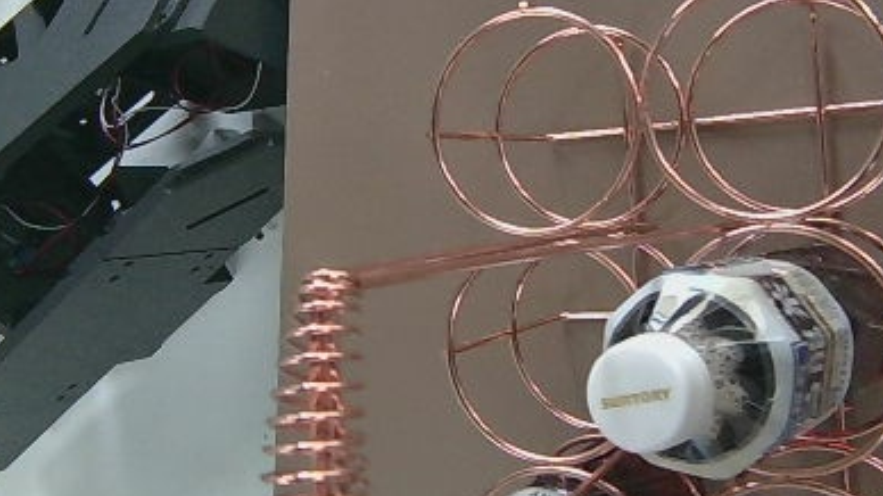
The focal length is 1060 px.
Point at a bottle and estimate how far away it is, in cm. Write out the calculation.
Position in the image: (731, 356)
Opposite edges: (684, 267), (790, 438)
Size in the image = √((790 - 684)² + (438 - 267)²) = 201 px
Physical size ≈ 5.7 cm
Depth = focal length × physical size / size in the image = 1060 × 5.7 / 201 = 30.1 cm
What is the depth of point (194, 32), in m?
0.58
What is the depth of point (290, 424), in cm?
20.3
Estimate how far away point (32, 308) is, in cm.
66.2
